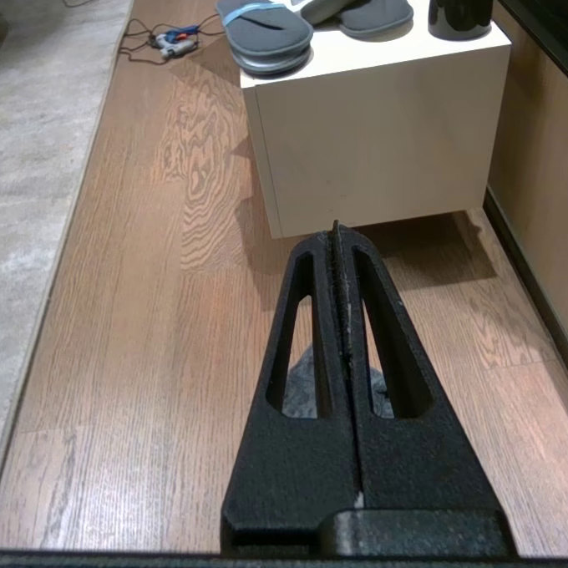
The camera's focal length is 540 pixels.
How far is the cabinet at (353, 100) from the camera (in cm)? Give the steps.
Real size ≈ 38.0 cm
Edge pixels: (247, 117), (505, 78)
Apparent size = sqrt((505 - 247)^2 + (117 - 78)^2) = 261 px
Depth = focal length * real size / apparent size = 540 * 38.0 / 261 = 78.6 cm
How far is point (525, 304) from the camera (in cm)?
91.3
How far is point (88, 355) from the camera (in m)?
0.956
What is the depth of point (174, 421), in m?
0.843
